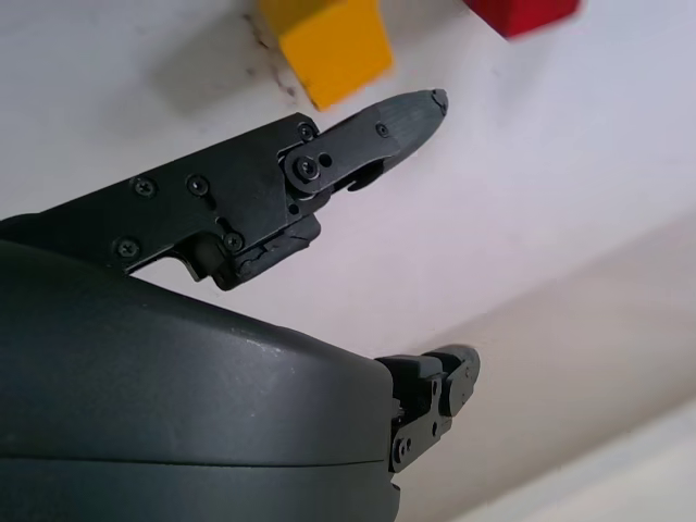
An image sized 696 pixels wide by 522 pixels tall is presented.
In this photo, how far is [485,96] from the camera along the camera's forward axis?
32.4 centimetres

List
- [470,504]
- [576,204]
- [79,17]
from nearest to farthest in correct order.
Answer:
[79,17] → [576,204] → [470,504]

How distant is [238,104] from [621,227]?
564mm

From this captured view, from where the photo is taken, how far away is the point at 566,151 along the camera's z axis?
41.2 cm

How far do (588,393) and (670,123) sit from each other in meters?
0.440

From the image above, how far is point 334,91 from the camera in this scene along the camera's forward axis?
210 millimetres

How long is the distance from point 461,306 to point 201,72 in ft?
1.690

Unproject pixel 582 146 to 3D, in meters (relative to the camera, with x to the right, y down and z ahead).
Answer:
(0.219, -0.113, 0.413)

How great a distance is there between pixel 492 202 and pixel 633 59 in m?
0.168

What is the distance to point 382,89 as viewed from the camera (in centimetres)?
28.5

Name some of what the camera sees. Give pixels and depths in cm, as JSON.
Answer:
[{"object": "yellow block", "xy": [325, 45], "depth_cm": 19.0}]

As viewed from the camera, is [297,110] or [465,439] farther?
[465,439]

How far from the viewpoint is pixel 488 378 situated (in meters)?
0.711

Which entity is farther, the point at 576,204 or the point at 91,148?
the point at 576,204

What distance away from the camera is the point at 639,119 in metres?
0.408

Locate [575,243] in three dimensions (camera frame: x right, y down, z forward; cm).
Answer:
(30.5, -2.7, 59.2)

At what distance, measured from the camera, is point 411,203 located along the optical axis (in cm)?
40.3

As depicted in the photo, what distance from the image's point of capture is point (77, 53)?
0.659 ft
